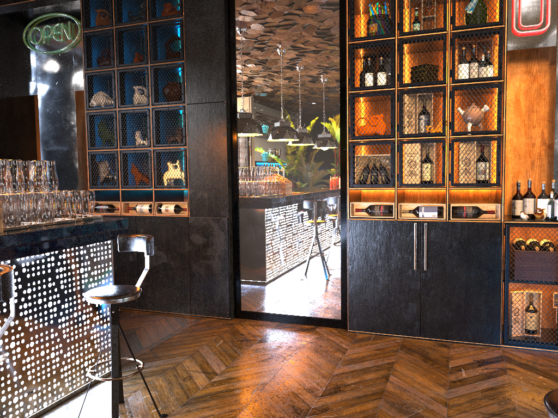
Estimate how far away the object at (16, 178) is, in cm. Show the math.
Endpoints: (15, 159), (19, 193)
Real size: about 20.8 cm
Apparent size = sqrt((19 - 15)^2 + (193 - 159)^2) = 34 px
Focal length: about 480 px
Distance from the camera = focal length * real size / apparent size = 480 * 20.8 / 34 = 293.6 cm
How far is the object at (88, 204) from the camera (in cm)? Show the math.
Endpoints: (87, 190), (89, 216)
Real size: about 19.3 cm
Apparent size = sqrt((89 - 87)^2 + (216 - 190)^2) = 26 px
Distance from the camera = focal length * real size / apparent size = 480 * 19.3 / 26 = 356.3 cm
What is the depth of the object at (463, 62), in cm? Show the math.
Endpoints: (463, 46), (462, 79)
Real size: about 28.0 cm
Apparent size = sqrt((463 - 462)^2 + (79 - 46)^2) = 33 px
Distance from the camera = focal length * real size / apparent size = 480 * 28.0 / 33 = 407.3 cm
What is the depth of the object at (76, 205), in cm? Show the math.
Endpoints: (75, 190), (75, 218)
Real size: about 20.1 cm
Apparent size = 218 - 190 = 28 px
Distance from the camera = focal length * real size / apparent size = 480 * 20.1 / 28 = 344.6 cm
